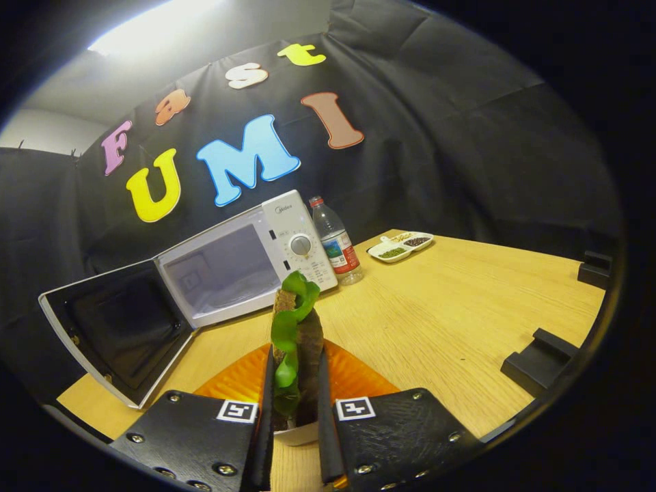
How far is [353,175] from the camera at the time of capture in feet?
2.469

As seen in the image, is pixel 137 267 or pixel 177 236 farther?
pixel 177 236

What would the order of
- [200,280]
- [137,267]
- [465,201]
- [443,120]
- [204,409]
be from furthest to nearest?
[465,201] → [443,120] → [200,280] → [137,267] → [204,409]

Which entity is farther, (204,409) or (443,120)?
(443,120)

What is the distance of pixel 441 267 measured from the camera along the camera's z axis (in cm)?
36.9

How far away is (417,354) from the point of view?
0.197 metres

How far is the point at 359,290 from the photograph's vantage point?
1.386 feet

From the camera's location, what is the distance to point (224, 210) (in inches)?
28.75

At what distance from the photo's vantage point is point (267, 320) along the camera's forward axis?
0.432m

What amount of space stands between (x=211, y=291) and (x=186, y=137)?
749 mm

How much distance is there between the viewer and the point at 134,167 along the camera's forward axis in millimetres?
683

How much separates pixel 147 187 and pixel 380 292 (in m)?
0.979

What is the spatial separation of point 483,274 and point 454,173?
54.3 cm

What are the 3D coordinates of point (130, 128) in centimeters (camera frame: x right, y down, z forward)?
(-100.8, -75.8, 66.4)

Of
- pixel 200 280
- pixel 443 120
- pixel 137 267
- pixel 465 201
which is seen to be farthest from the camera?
pixel 465 201

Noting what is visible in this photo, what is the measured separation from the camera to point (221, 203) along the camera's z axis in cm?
72.4

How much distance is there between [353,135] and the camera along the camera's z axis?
2.384 ft

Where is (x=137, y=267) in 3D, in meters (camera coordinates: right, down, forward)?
(-0.398, 0.048, 0.343)

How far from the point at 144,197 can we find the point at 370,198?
92.1cm

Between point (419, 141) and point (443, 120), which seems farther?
point (419, 141)

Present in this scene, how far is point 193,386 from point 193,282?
1.013 ft

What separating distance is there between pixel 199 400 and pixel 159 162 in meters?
1.029

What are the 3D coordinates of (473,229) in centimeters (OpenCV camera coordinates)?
(53.3, -7.4, 68.7)
